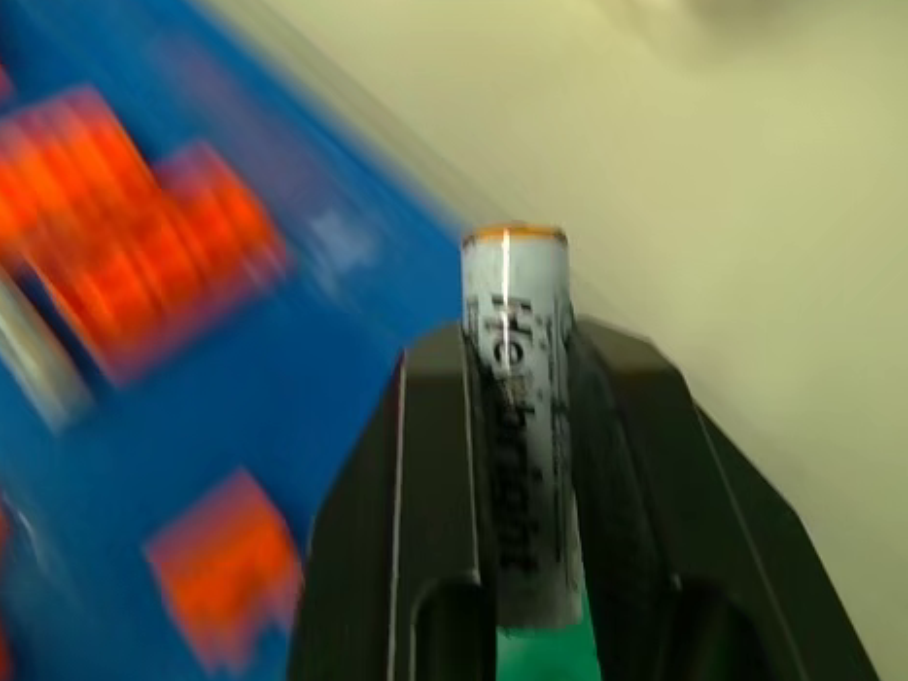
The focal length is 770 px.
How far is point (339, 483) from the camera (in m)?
0.07
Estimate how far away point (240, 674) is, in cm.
18.3
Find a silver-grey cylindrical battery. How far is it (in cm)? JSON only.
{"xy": [518, 421], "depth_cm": 8.6}
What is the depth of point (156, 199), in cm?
22.9
